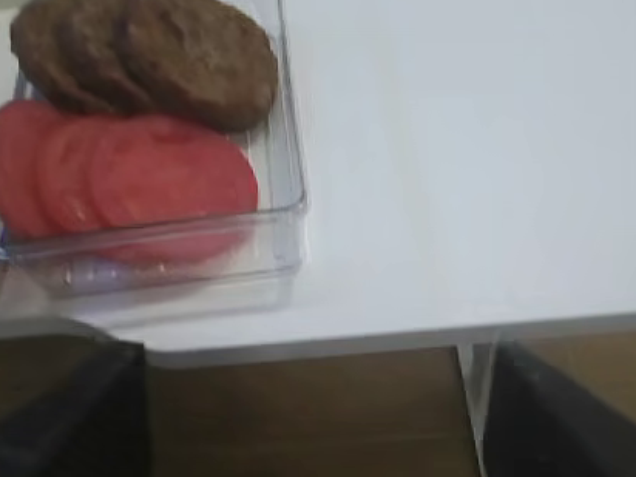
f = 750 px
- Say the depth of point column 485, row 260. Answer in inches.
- 13.6 in.
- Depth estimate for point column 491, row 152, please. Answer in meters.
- 0.385 m.
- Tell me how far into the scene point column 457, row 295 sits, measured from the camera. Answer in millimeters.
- 335 mm.
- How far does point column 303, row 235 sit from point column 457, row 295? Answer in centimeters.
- 7.8 cm.
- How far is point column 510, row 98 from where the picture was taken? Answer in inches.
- 16.0 in.
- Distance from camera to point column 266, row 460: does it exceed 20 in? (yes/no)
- Yes.
